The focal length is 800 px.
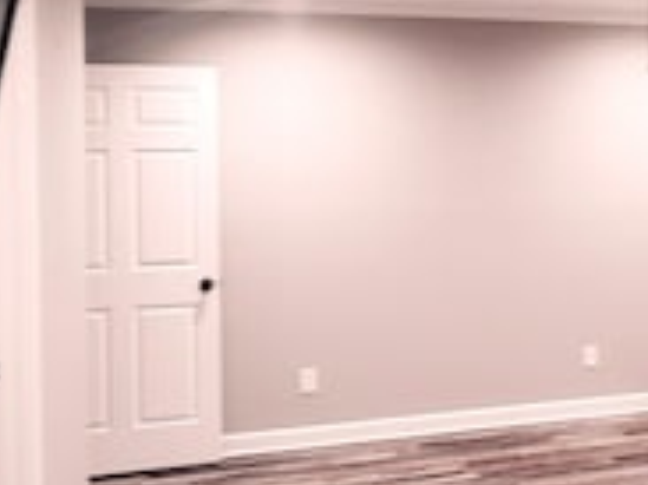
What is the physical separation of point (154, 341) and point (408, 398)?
1.35 m

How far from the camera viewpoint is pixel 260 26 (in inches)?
173

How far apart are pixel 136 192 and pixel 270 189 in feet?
2.11

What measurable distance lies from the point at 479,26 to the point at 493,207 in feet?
3.40

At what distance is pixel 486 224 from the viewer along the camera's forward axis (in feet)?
14.8

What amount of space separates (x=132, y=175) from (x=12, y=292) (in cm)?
162

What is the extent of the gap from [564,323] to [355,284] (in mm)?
1231

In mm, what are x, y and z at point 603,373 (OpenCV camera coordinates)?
(1689, 785, 4591)

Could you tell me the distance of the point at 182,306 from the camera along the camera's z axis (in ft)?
14.5

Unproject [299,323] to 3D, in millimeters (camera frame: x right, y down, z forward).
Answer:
(-58, 420, 4566)

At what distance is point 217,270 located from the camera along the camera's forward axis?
14.5ft

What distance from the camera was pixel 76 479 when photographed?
3.43 m

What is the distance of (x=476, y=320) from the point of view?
4563mm

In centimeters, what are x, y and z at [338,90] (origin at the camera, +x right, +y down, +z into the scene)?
(13, -84, 443)

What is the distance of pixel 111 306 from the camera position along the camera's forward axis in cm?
441

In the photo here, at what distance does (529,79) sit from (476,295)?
1.28 meters

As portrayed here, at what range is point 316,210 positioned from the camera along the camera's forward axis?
14.8 ft

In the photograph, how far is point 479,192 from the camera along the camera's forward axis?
4.48 m
